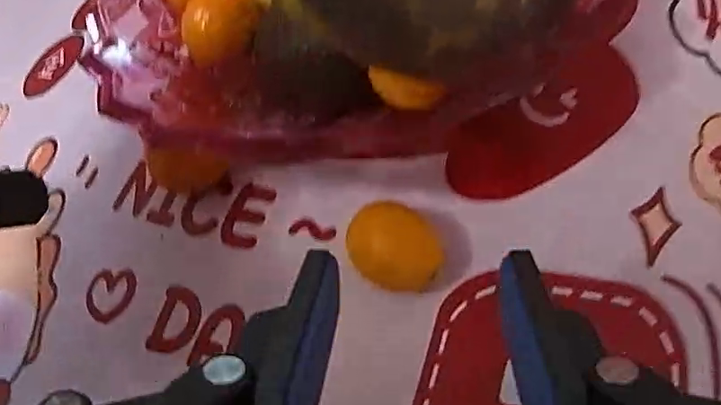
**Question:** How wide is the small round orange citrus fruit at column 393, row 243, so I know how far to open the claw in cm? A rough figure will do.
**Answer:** 4 cm.

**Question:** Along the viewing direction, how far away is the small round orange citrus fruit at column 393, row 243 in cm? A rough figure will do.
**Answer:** 19 cm.

